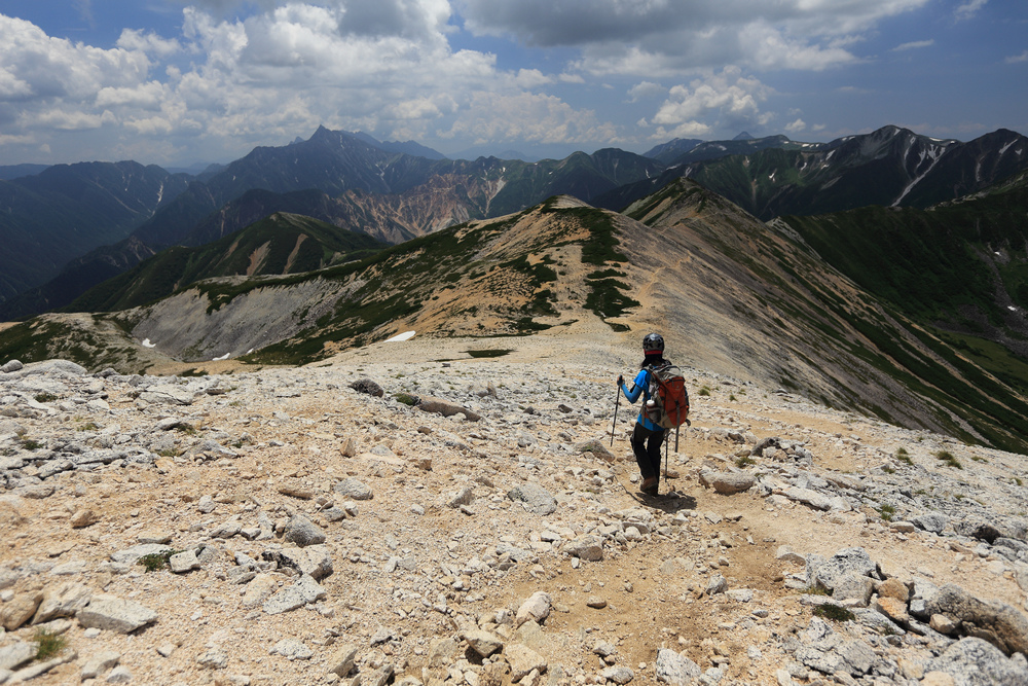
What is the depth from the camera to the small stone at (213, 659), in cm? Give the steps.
Edge pixels: (196, 658), (227, 658)
Actual size across the view ≈ 36.6 cm
Size in the image = 227 - 196 = 31 px
Focal length ≈ 460 px
Depth = focal length * actual size / size in the image = 460 * 36.6 / 31 = 543.1 cm
